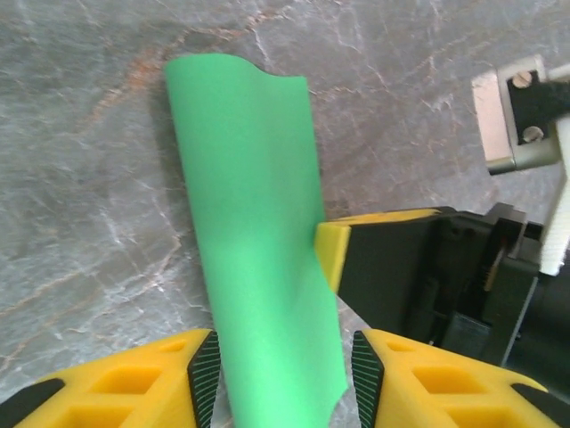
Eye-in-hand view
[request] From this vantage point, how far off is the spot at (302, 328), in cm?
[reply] 18.8
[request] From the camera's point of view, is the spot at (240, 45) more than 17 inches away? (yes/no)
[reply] no
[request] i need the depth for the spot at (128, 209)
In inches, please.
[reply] 5.9
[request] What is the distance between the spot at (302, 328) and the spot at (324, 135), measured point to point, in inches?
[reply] 4.3
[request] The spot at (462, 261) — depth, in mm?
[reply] 140
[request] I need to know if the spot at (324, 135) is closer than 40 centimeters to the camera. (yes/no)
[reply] yes
